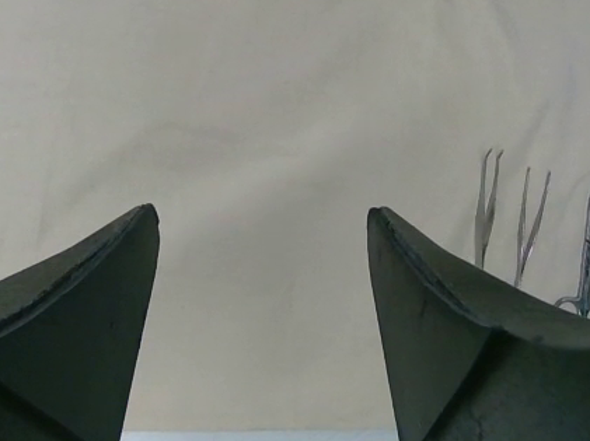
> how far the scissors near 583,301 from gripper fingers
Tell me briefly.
36.7 cm.
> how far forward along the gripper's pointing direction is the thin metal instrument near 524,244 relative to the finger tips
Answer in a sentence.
The thin metal instrument near 524,244 is 12.8 cm ahead.
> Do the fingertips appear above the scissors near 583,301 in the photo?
Yes.
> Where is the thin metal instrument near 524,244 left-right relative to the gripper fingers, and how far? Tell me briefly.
About 18.4 cm to the right.
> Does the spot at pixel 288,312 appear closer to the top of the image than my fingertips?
No.
